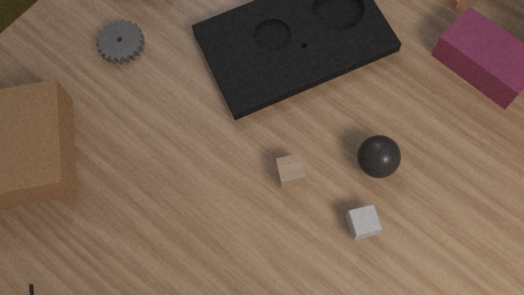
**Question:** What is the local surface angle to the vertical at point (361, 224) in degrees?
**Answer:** 90

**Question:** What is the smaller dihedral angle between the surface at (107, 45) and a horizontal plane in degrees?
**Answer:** 0

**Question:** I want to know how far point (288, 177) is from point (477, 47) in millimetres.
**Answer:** 222

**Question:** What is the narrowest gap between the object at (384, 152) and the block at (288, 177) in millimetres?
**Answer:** 50

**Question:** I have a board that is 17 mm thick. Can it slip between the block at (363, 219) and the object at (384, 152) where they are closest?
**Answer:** yes

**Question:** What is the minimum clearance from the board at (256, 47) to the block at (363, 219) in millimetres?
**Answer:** 133

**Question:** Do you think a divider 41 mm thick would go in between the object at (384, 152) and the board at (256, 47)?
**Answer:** yes

